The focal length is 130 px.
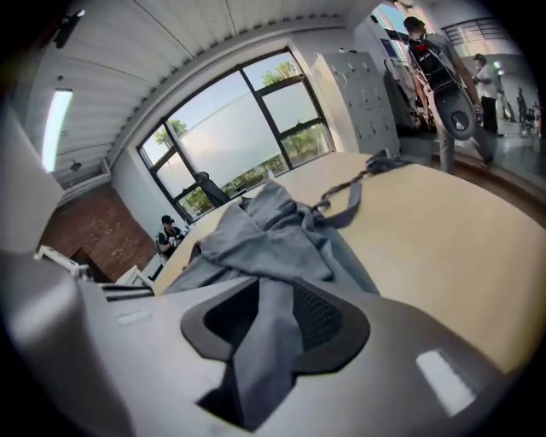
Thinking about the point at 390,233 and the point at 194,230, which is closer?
the point at 390,233

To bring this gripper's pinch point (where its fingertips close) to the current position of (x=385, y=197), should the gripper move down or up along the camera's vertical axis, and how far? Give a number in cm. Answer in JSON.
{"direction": "up", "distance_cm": 9.0}

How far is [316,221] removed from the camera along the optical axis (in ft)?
0.764

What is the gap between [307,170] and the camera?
23.57 inches

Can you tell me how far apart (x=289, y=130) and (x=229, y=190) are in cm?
155.9

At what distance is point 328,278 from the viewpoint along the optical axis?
0.143 m

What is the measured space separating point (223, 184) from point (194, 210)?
96.8 cm

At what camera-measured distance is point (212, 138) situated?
6.265 ft

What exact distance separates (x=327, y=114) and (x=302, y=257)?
2380mm

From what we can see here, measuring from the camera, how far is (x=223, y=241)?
1.085ft

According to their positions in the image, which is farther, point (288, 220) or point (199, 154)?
point (199, 154)

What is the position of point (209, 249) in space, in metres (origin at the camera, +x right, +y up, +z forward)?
(-0.189, -0.094, 0.324)

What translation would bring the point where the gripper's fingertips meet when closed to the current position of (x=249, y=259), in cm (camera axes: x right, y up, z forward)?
(-4.7, -2.9, 12.7)

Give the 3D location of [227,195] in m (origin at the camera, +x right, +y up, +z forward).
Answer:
(-0.784, 0.309, 1.908)

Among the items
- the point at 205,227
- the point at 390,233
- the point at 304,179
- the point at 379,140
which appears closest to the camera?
the point at 390,233

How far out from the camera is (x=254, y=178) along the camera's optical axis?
2.340 meters

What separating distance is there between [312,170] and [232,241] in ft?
1.540

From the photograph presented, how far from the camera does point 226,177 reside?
2264mm

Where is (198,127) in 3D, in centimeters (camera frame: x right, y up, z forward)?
(-139.3, 154.5, 178.3)

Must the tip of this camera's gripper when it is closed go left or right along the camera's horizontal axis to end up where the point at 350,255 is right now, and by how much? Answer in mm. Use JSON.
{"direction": "right", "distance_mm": 104}

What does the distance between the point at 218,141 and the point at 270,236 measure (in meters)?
2.388

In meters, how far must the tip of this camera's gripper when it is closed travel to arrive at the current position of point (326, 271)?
0.082

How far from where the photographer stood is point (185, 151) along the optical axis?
194.1cm

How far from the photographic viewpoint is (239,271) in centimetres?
22.1

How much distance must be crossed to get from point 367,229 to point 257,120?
7.722 ft

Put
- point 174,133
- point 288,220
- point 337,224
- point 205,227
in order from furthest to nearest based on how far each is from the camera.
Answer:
point 174,133 > point 205,227 > point 288,220 > point 337,224

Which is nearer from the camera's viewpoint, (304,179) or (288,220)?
(288,220)
